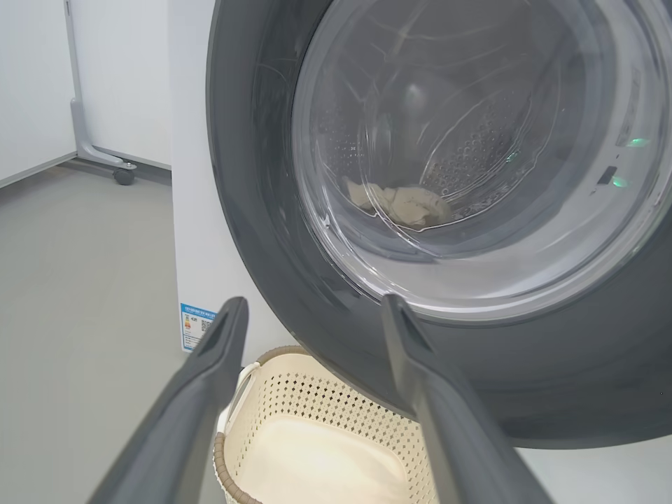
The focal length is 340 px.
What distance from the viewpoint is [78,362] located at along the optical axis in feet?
1.599

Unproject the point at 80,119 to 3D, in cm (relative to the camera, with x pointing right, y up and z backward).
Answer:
(-72.6, 37.8, -89.0)

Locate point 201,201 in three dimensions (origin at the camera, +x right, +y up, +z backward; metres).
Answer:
(-0.150, 0.056, -0.370)

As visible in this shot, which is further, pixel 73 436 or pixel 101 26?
pixel 101 26

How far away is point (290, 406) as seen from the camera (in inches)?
19.71

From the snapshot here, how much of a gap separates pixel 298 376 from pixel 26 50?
0.947 meters

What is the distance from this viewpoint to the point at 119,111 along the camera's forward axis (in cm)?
87.2

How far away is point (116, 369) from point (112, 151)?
72.9 centimetres

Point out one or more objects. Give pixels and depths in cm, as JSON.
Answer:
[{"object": "basket", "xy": [308, 392], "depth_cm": 49.4}]

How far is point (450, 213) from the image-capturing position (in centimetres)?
40.5

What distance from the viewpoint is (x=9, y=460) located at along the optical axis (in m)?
0.364

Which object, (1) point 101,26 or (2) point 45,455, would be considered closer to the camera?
(2) point 45,455

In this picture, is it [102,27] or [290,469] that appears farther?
[102,27]

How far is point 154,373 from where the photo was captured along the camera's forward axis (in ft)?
1.678

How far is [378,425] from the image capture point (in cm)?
49.0

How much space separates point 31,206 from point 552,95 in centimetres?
103.7

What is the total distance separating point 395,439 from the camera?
1.563ft

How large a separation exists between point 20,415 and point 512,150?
68.4 cm
